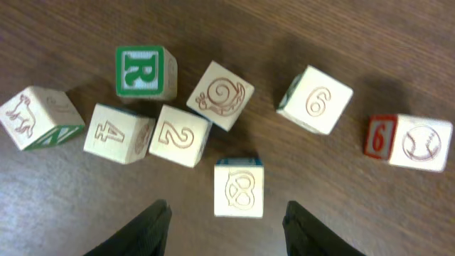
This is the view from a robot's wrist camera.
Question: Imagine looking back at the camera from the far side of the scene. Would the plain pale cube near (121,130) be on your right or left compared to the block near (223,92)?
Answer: right

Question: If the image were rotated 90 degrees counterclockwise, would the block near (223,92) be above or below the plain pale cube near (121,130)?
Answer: above

